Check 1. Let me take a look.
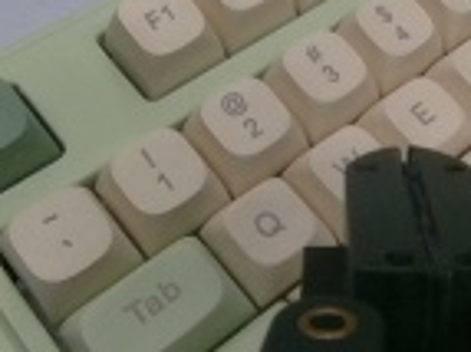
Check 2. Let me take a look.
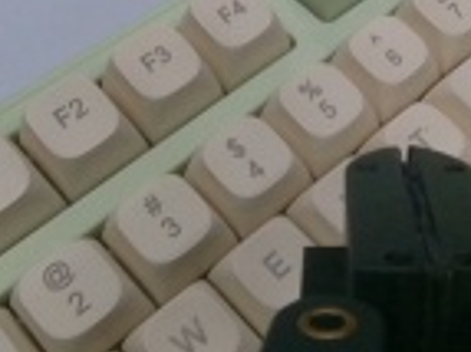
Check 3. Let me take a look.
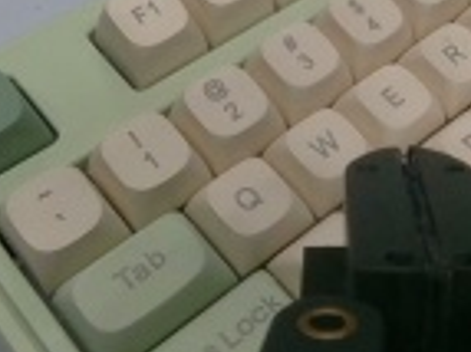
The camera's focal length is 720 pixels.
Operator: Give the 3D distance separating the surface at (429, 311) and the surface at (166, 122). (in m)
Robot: 0.079 m
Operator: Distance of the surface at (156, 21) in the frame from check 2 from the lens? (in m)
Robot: 0.146 m
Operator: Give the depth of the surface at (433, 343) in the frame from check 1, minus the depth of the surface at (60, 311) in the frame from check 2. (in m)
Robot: -0.046 m
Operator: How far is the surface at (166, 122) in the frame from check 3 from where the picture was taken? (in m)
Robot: 0.140 m
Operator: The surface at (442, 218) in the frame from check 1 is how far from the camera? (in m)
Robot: 0.082 m
